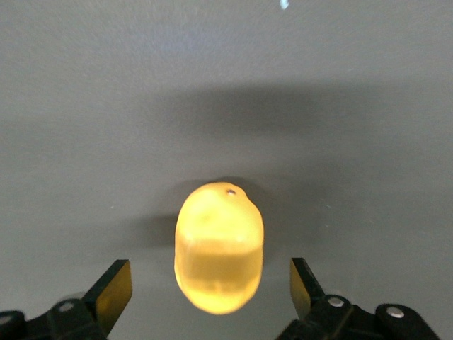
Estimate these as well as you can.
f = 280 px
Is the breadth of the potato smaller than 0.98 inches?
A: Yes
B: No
B
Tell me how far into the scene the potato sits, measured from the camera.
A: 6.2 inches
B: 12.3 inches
A
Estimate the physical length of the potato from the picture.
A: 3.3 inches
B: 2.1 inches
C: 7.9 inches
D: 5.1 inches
A
